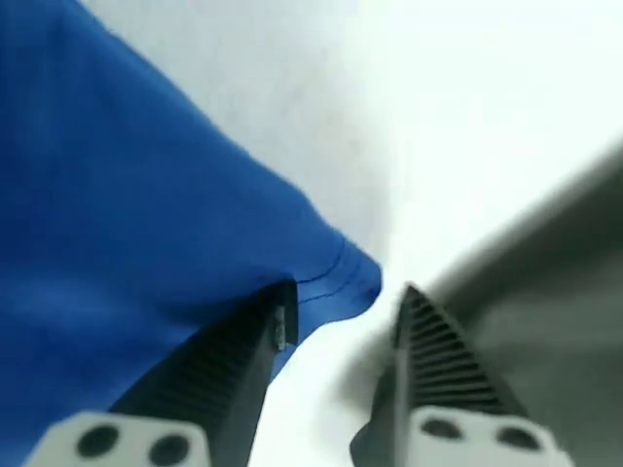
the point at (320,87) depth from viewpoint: 117 millimetres
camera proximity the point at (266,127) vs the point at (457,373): the point at (457,373)
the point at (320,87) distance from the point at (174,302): 74 millimetres
